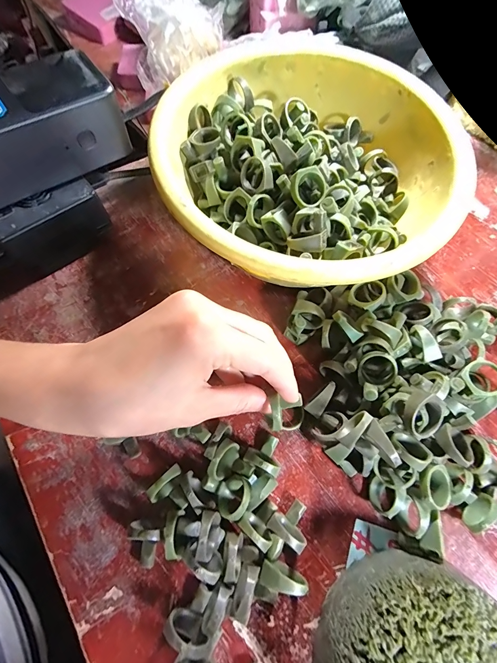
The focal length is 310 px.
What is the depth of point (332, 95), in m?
0.219
